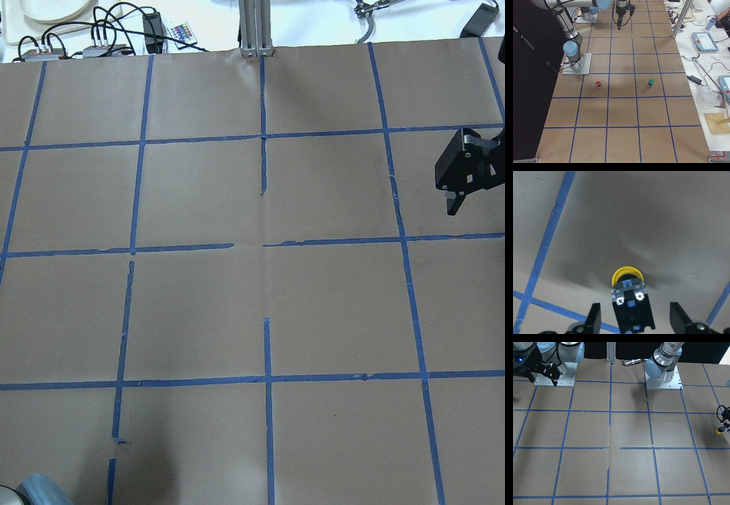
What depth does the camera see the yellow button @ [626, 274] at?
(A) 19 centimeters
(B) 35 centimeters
(A)
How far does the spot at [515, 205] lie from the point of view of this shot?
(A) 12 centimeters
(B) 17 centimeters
(B)
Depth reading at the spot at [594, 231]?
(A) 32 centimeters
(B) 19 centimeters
(B)
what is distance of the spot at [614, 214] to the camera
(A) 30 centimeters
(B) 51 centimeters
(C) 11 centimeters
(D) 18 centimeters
(D)
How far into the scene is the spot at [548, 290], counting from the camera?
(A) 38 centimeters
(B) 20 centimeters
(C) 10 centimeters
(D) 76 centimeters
(B)
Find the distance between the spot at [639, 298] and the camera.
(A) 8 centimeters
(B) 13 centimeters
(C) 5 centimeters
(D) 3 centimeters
(B)
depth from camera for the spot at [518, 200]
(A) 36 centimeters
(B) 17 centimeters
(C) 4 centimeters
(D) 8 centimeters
(B)
